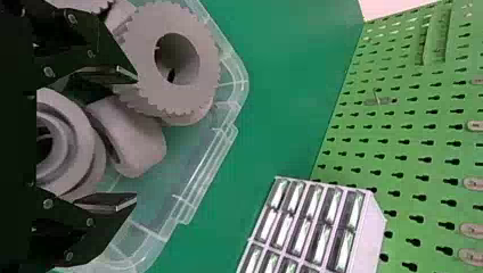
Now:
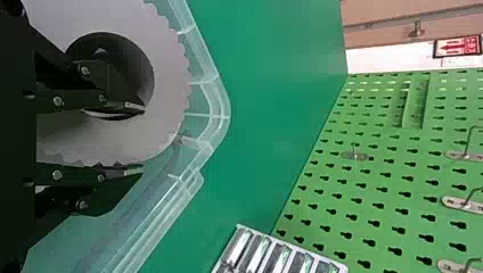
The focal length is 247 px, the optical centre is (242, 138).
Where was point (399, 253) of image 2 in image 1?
[426, 179]
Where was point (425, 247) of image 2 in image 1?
[451, 170]
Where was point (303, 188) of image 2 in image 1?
[332, 139]
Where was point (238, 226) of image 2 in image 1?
[276, 178]
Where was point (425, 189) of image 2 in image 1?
[450, 118]
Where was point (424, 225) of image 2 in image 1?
[450, 151]
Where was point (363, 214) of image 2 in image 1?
[390, 151]
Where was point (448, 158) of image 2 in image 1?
[474, 85]
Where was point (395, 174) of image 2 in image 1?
[419, 110]
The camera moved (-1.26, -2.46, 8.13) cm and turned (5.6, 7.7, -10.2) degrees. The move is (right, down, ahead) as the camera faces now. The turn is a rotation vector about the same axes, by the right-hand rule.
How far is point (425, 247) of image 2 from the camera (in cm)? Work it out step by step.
Match in image 1: (451, 170)
Lens distortion: small
Corrected for the turn = (451, 170) rotated by (-5.6, -7.7, 10.2) degrees = (394, 222)
Disparity in x = 394 - 425 = -31 px
Pixels from centre = 394 - 242 = 152 px
Depth = (focal length * move right - pixels from centre * move ahead) / disparity = (247 * (-1.26) - 152 * 8.13) / (-31) = (-311.22 - 1235.76) / (-31) = -1546.98 / (-31) = 49.9 cm
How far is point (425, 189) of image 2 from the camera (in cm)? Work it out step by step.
Match in image 1: (450, 118)
Lens distortion: small
Corrected for the turn = (450, 118) rotated by (-5.6, -7.7, 10.2) degrees = (398, 174)
Disparity in x = 398 - 425 = -27 px
Pixels from centre = 398 - 242 = 156 px
Depth = (focal length * move right - pixels from centre * move ahead) / disparity = (247 * (-1.26) - 156 * 8.13) / (-27) = (-311.22 - 1268.28) / (-27) = -1579.5 / (-27) = 58.5 cm
